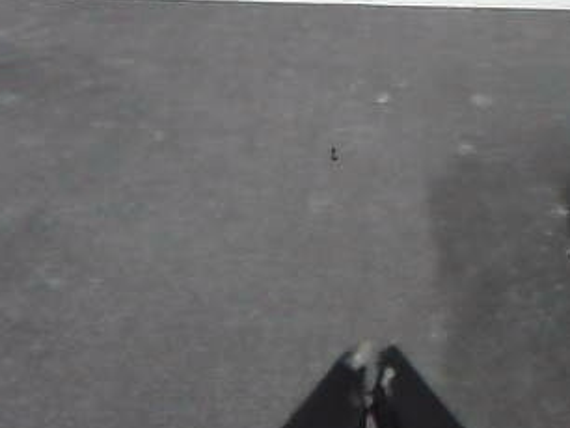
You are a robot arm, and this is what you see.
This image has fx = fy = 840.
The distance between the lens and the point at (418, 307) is 35 centimeters.
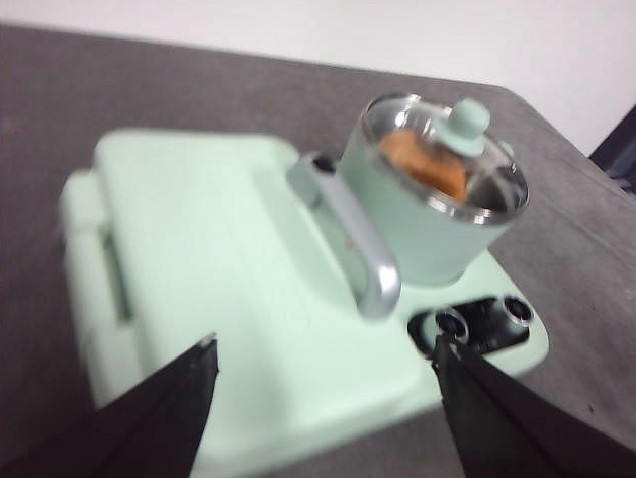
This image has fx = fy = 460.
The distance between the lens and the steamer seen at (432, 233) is 34 centimeters.
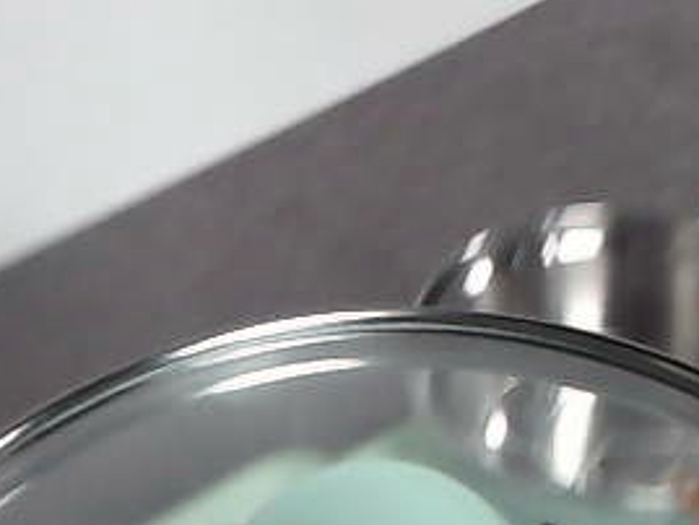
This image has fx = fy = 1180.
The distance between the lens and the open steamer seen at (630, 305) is 51 centimeters.
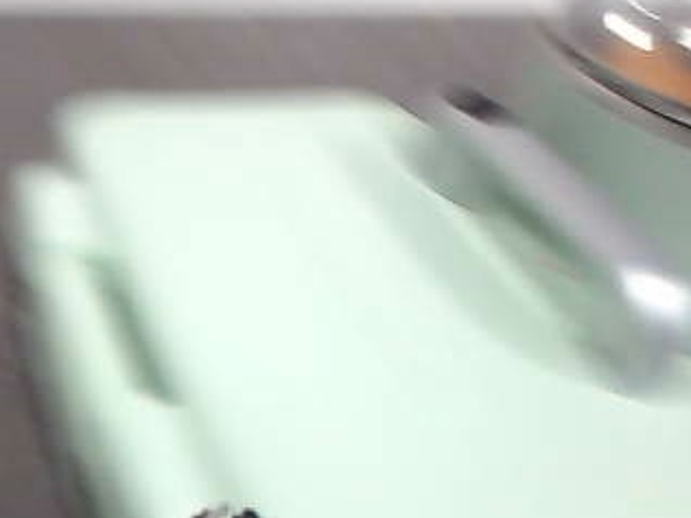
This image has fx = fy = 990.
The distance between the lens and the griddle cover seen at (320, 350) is 30 centimeters.
